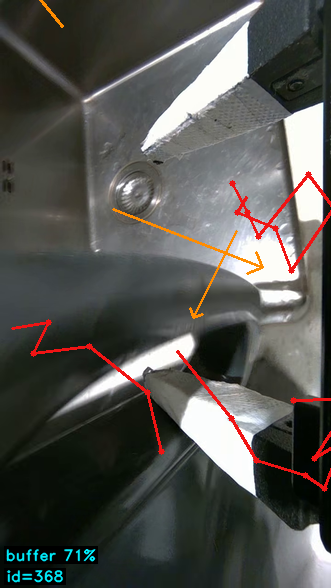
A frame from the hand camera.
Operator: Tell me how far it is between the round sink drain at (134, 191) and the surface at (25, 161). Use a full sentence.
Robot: The distance from the round sink drain at (134, 191) to the surface at (25, 161) is 18.9 cm.
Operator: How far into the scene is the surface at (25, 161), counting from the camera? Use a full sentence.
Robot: The z-distance from the camera to the surface at (25, 161) is 48.9 cm.
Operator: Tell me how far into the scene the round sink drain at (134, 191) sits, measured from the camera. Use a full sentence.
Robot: The distance from the camera to the round sink drain at (134, 191) comes out to 56.1 cm.
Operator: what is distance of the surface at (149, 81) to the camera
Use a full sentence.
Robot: The scene depth at the surface at (149, 81) is 56.2 cm.
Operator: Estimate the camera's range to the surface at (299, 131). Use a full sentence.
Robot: From where the picture was taken, the surface at (299, 131) is about 22.3 cm away.
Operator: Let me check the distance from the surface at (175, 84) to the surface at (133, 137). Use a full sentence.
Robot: The actual distance between the surface at (175, 84) and the surface at (133, 137) is close to 11.7 cm.
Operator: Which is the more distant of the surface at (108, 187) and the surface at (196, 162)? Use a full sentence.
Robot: Of the surface at (108, 187) and the surface at (196, 162), the camera is farther from the surface at (108, 187).
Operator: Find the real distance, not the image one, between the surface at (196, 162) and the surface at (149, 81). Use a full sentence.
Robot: The estimated distance from the surface at (149, 81) to the surface at (196, 162) is 20.5 cm.
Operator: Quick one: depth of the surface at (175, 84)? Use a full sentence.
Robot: The surface at (175, 84) lies at roughly 53.7 cm from the camera.
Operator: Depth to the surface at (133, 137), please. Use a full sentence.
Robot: The distance between the lens and the surface at (133, 137) is 57.2 cm.
